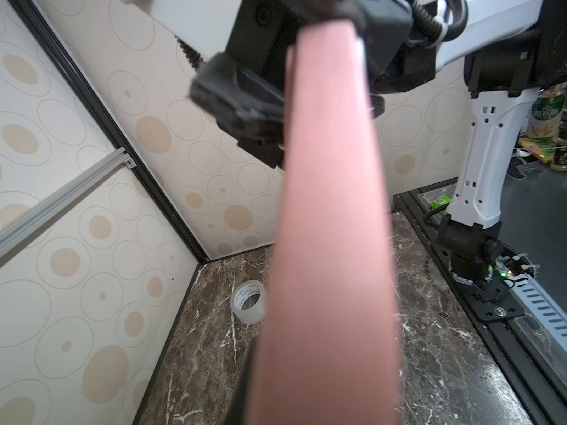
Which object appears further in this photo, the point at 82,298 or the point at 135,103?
the point at 135,103

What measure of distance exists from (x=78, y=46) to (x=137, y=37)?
0.523ft

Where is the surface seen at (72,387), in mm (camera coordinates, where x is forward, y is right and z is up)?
(457, -416, -323)

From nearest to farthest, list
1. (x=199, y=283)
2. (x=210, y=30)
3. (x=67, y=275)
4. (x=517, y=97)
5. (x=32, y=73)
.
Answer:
(x=210, y=30)
(x=517, y=97)
(x=67, y=275)
(x=32, y=73)
(x=199, y=283)

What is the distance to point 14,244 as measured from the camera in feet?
1.328

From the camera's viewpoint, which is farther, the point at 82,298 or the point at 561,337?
the point at 82,298

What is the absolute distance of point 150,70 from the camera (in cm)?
60.2

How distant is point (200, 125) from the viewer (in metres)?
0.672

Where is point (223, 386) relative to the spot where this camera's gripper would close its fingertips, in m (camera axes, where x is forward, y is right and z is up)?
(0.413, -0.126, -0.297)

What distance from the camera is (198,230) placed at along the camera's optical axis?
2.883 ft

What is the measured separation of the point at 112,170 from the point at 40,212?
0.774 ft

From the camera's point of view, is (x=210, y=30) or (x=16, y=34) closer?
(x=210, y=30)

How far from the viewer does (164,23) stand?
0.377 ft

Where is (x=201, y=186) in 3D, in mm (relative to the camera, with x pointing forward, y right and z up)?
(780, -272, 79)

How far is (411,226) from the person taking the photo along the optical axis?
65.4 cm

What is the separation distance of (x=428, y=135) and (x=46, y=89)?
0.975 metres

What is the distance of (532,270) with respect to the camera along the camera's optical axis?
0.464m

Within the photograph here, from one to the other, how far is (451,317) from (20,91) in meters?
0.980

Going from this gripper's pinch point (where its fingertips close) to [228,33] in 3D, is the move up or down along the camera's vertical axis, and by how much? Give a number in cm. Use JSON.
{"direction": "up", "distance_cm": 13.4}

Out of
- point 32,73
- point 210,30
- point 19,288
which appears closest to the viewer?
point 210,30

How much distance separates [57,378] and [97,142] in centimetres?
52.0

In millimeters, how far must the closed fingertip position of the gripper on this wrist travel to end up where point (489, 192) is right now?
438

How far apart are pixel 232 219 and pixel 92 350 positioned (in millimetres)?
485

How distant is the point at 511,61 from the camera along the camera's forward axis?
31.2cm

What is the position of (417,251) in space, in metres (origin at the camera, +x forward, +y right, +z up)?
(0.586, 0.325, -0.090)

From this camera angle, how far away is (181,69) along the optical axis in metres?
0.598

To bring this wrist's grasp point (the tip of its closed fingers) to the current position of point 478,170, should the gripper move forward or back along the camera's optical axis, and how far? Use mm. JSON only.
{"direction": "forward", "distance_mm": 284}
